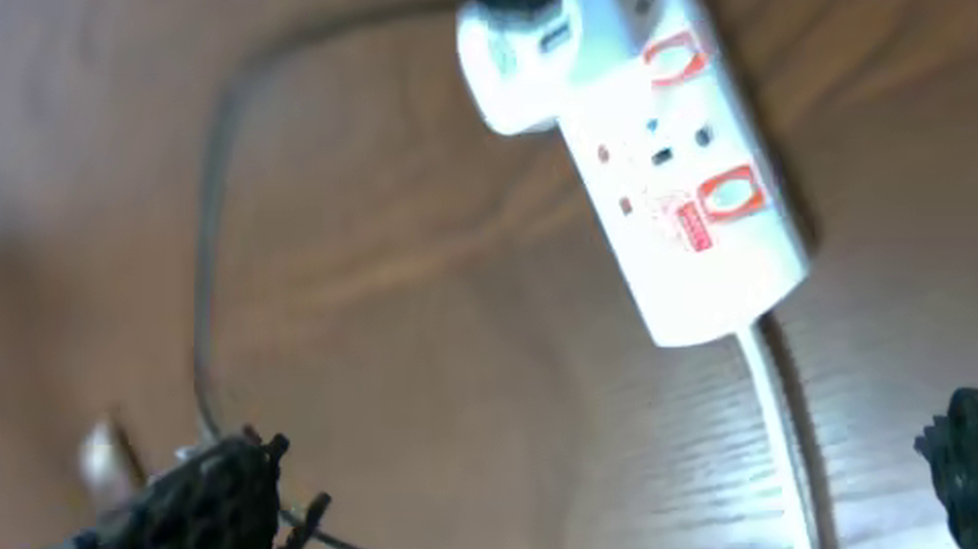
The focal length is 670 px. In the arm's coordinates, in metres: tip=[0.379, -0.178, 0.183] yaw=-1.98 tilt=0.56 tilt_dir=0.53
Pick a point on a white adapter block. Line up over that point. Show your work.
White adapter block: pixel (664, 145)
Going straight down, the gripper lands at: (793, 265)
Offset right in the picture ~ -0.048 m
Offset up in the picture ~ 0.046 m
Picture right, in the arm's axes = (cos(yaw), sin(yaw)) = (cos(-1.98), sin(-1.98)) = (-0.398, -0.917)
Picture up, in the arm's axes = (-sin(yaw), cos(yaw)) = (0.917, -0.398)
Move = offset right * picture right + offset up * picture up = -0.048 * (-0.398, -0.917) + 0.046 * (0.917, -0.398) = (0.061, 0.026) m
Target = tip + move = (0.379, -0.178) + (0.061, 0.026) = (0.440, -0.152) m
Distance to move = sqrt(0.061**2 + 0.026**2) = 0.066 m
Lined up already (within 0.02 m)? 0.066 >= 0.02, so no
